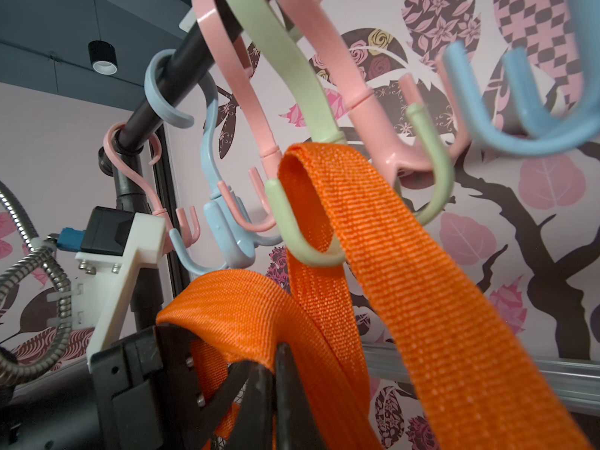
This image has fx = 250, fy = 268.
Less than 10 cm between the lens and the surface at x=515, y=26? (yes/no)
No
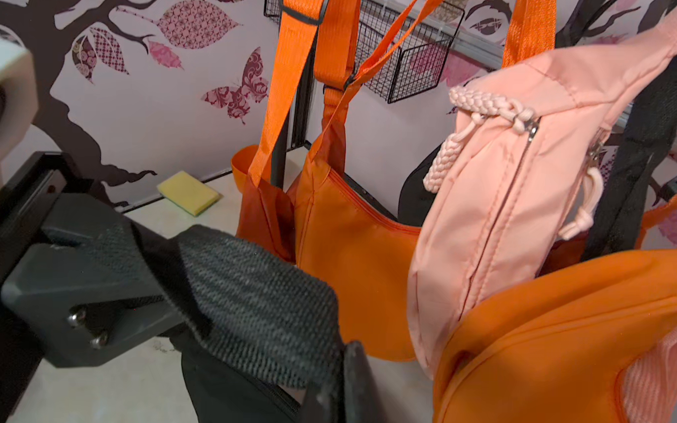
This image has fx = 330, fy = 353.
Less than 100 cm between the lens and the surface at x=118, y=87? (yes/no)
Yes
